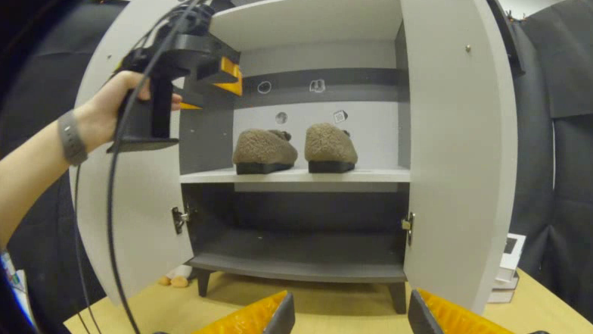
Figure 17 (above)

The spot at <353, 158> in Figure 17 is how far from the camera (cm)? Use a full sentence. The distance between the camera and the spot at <353, 158> in Figure 17 comes out to 41.6 cm.
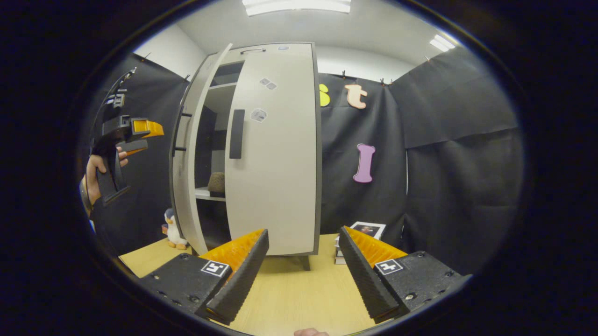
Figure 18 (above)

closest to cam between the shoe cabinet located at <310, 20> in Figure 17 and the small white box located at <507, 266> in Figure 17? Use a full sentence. Measured from the camera, the closer of the shoe cabinet located at <310, 20> in Figure 17 and the small white box located at <507, 266> in Figure 17 is the small white box.
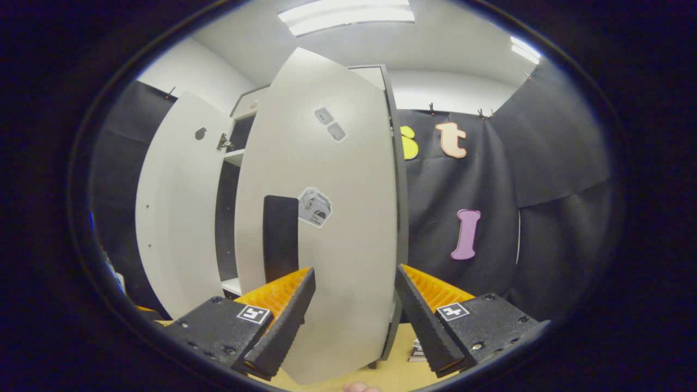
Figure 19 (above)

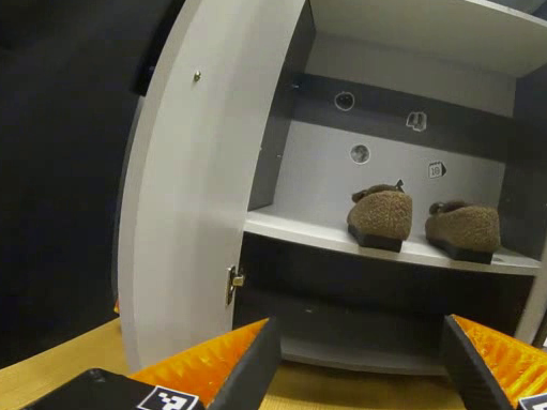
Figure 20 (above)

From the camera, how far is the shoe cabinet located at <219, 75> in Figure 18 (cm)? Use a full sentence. The depth of the shoe cabinet located at <219, 75> in Figure 18 is 51.7 cm.
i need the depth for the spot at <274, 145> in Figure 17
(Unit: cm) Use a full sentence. The distance between the lens and the spot at <274, 145> in Figure 17 is 43.1 cm.
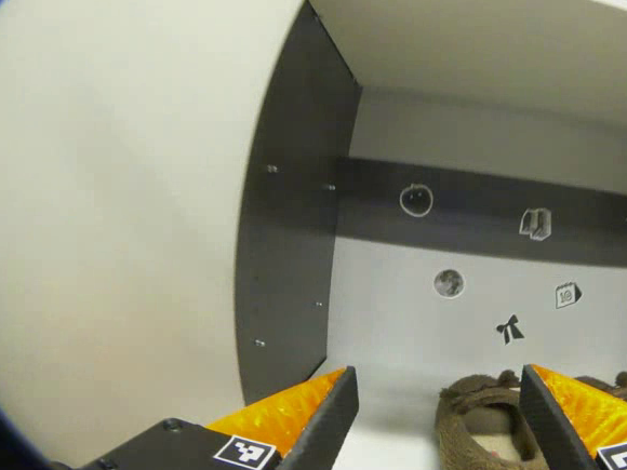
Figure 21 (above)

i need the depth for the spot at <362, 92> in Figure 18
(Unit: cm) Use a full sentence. The depth at the spot at <362, 92> in Figure 18 is 99.5 cm.
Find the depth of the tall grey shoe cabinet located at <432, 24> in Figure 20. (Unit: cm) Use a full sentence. The range from the camera to the tall grey shoe cabinet located at <432, 24> in Figure 20 is 46.8 cm.
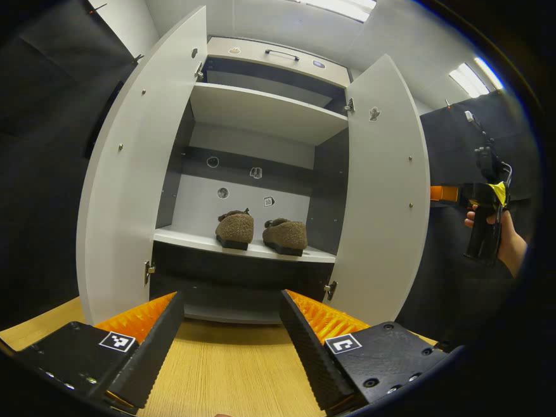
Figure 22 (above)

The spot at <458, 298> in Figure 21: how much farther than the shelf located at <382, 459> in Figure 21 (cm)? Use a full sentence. Depth-wise, the spot at <458, 298> in Figure 21 exceeds the shelf located at <382, 459> in Figure 21 by 15.5 cm.
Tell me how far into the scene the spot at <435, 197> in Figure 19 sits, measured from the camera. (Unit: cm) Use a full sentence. In camera coordinates, the spot at <435, 197> in Figure 19 has a depth of 81.0 cm.
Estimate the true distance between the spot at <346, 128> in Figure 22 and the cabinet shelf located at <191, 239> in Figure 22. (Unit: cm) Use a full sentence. The vector from the spot at <346, 128> in Figure 22 to the cabinet shelf located at <191, 239> in Figure 22 has a length of 55.6 cm.
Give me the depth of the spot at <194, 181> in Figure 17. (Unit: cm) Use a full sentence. The distance between the camera and the spot at <194, 181> in Figure 17 comes out to 48.1 cm.
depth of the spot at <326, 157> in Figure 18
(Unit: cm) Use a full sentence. The distance between the camera and the spot at <326, 157> in Figure 18 comes out to 99.6 cm.
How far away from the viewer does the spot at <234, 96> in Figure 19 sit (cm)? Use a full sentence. From the lens, the spot at <234, 96> in Figure 19 is about 148.1 cm away.
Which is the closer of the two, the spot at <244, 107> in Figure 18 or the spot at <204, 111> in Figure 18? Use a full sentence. Between the spot at <244, 107> in Figure 18 and the spot at <204, 111> in Figure 18, the one more in the foreground is the spot at <244, 107> in Figure 18.
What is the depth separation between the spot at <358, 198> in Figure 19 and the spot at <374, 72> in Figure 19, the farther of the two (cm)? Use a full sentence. The depth of the spot at <374, 72> in Figure 19 exceeds that of the spot at <358, 198> in Figure 19 by 11.5 cm.
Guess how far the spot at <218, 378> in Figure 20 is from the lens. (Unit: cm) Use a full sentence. In camera coordinates, the spot at <218, 378> in Figure 20 has a depth of 10.6 cm.
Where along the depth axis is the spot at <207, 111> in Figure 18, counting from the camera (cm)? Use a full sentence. Seen from the camera, the spot at <207, 111> in Figure 18 lies at a depth of 58.7 cm.
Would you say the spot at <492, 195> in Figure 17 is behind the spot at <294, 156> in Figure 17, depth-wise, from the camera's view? No
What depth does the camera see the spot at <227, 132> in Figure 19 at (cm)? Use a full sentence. Measured from the camera, the spot at <227, 132> in Figure 19 is 42.2 cm away.
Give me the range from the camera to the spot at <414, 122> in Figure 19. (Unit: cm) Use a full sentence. The distance between the lens and the spot at <414, 122> in Figure 19 is 93.9 cm.
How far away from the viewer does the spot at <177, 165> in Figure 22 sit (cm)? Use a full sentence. The estimated depth of the spot at <177, 165> in Figure 22 from the camera is 54.3 cm.
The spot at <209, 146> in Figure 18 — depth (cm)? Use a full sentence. Measured from the camera, the spot at <209, 146> in Figure 18 is 65.4 cm away.
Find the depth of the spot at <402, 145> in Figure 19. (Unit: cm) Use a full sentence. The spot at <402, 145> in Figure 19 sits 32.5 cm from the camera.
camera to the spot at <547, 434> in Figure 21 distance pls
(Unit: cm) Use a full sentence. The distance between the camera and the spot at <547, 434> in Figure 21 comes out to 8.2 cm.
